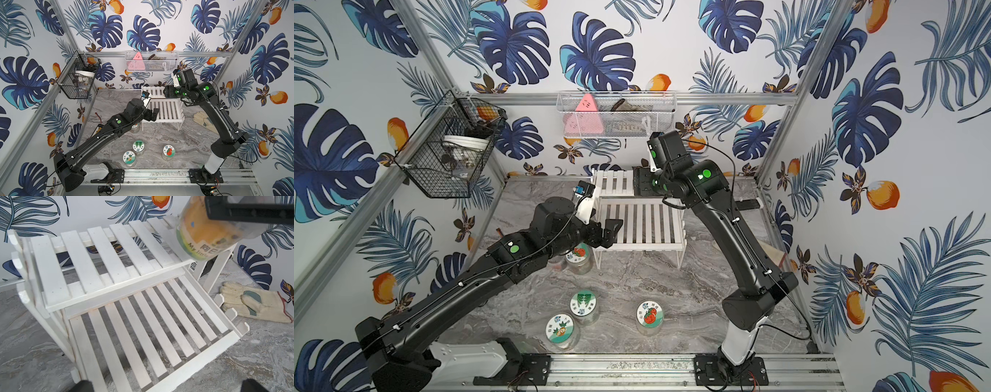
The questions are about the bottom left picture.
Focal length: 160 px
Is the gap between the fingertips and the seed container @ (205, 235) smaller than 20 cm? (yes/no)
Yes
